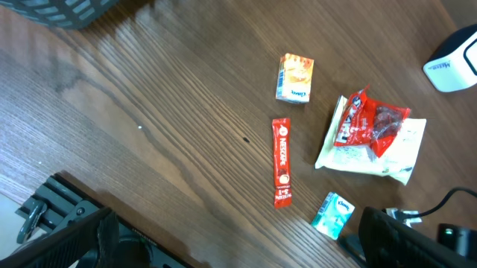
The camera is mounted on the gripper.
To place the packet seen at column 295, row 71 at the grey plastic basket seen at column 68, row 14, the robot would have to move it horizontally to the left in the image.
In terms of distance from the viewer, the red stick pack seen at column 280, row 123 is, compared with the grey plastic basket seen at column 68, row 14, farther.
For the red stick pack seen at column 280, row 123 to get to the grey plastic basket seen at column 68, row 14, it must be dragged across the image to the left.
